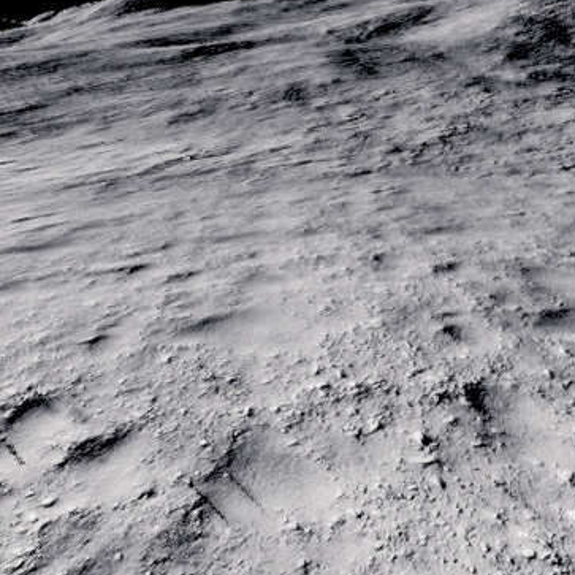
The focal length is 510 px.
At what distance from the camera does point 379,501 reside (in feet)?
11.8

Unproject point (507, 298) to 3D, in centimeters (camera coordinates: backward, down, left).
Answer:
(-703, 10, -281)

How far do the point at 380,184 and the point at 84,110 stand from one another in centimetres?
2916

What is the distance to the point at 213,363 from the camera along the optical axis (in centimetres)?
539

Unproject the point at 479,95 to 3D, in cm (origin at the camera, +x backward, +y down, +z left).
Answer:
(-2865, -1074, -1046)

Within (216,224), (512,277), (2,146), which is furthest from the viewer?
(2,146)

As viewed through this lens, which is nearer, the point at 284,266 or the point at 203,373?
the point at 203,373

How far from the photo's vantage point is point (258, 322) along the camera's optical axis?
20.7 feet

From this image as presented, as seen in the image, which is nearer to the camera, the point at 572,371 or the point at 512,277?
the point at 572,371

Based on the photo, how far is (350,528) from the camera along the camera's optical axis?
339cm

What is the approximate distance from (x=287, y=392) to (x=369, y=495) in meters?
1.40

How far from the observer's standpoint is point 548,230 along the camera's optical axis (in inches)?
407

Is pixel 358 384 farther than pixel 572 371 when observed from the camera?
No

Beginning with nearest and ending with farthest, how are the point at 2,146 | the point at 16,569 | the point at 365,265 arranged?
the point at 16,569 → the point at 365,265 → the point at 2,146

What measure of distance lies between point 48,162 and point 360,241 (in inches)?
710

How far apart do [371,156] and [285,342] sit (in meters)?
14.5

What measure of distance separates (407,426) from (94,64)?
6278 cm

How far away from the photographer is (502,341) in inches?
230

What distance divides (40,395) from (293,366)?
8.34 feet

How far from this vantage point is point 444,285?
741cm

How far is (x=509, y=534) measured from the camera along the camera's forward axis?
3362 millimetres

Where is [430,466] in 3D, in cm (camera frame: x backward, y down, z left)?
(-390, 125, -99)

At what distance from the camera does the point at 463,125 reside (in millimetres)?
22828
